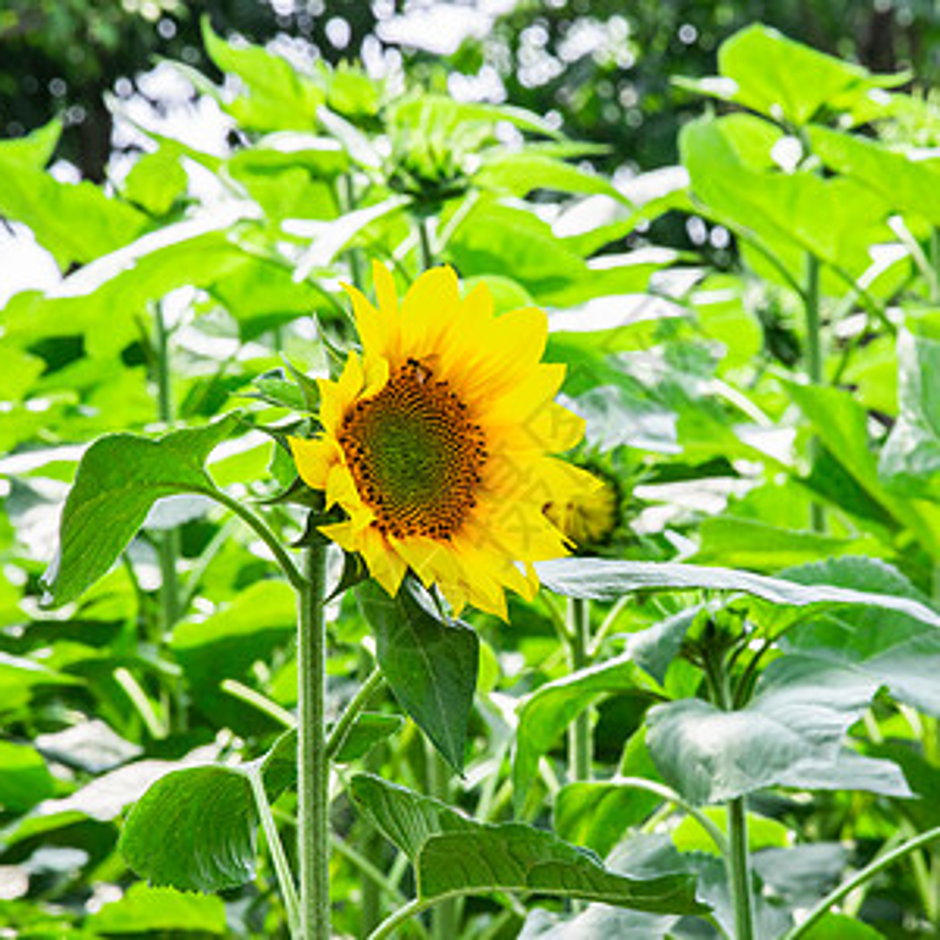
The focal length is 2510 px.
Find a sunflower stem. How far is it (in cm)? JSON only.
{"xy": [167, 534], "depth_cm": 180.9}
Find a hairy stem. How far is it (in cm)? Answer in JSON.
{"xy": [578, 665], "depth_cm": 154.2}
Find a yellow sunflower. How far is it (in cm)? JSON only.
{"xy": [446, 443], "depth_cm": 118.4}
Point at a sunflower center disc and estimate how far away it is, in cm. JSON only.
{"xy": [415, 455], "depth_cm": 117.3}
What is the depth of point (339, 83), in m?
1.855
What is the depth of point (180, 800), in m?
1.241
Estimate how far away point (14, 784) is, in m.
1.745
